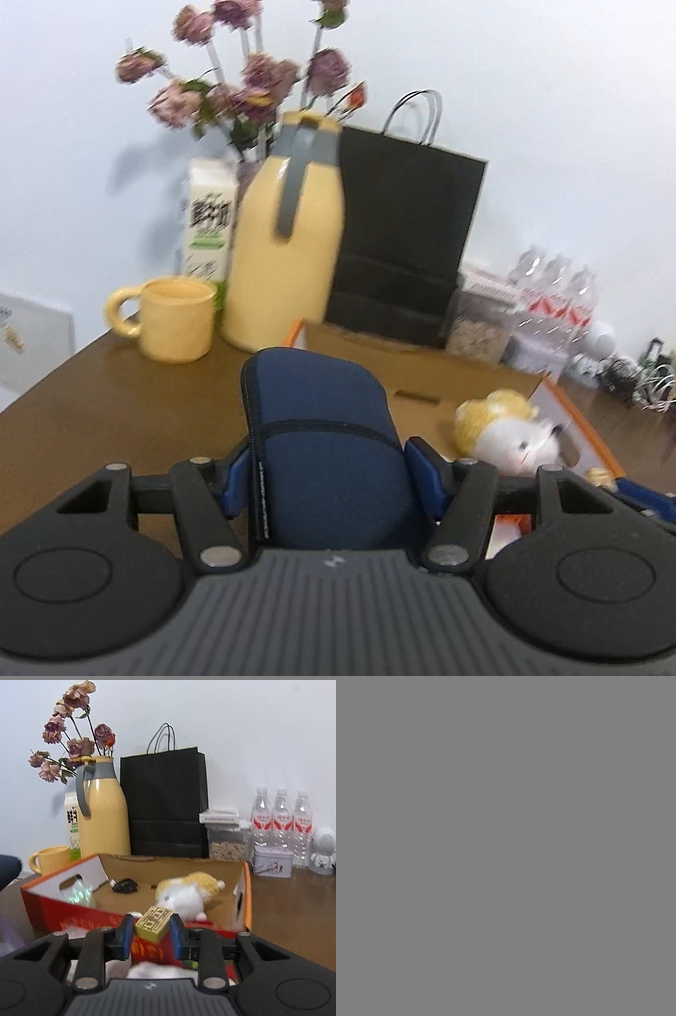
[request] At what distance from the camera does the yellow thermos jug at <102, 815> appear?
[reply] 0.510 meters
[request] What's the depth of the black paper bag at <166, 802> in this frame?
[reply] 0.595 meters
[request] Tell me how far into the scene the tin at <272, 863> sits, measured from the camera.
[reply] 0.500 meters
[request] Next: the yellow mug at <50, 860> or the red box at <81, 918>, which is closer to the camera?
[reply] the red box
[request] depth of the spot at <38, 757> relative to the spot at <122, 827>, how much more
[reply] 0.085 meters
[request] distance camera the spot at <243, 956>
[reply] 0.074 meters
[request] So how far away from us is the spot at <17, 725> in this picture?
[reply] 0.886 meters
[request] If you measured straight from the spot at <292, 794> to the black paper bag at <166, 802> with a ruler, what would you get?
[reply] 0.383 meters
